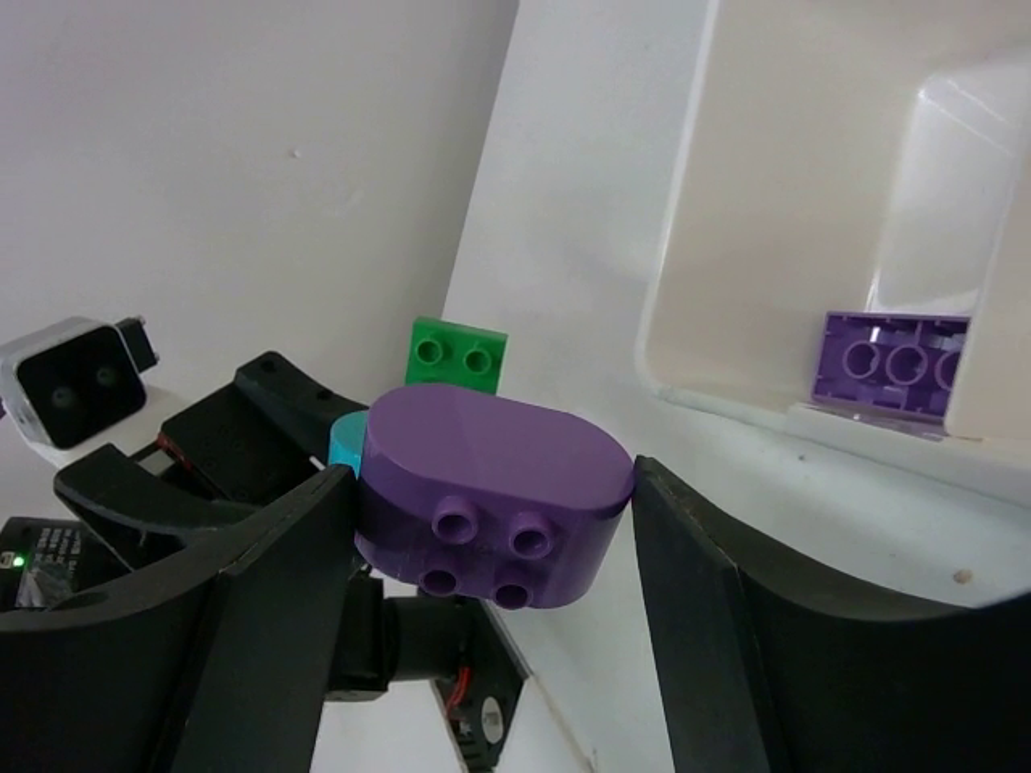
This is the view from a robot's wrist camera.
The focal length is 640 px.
depth order the green brick vs the purple lego @ [495, 498] - farther: the green brick
width of the purple lego @ [495, 498] in scene: 55 millimeters
the purple lego @ [495, 498] / the green brick @ [448, 353] distance: 91 millimeters
